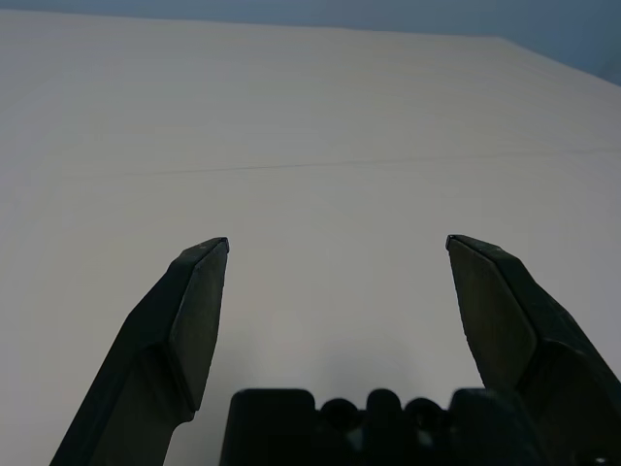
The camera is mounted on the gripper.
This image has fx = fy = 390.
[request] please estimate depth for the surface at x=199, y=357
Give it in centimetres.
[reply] 10
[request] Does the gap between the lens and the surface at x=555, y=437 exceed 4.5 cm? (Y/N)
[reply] Y.
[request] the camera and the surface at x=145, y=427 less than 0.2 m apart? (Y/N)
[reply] Y.
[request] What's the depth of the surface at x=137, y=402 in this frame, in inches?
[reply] 3
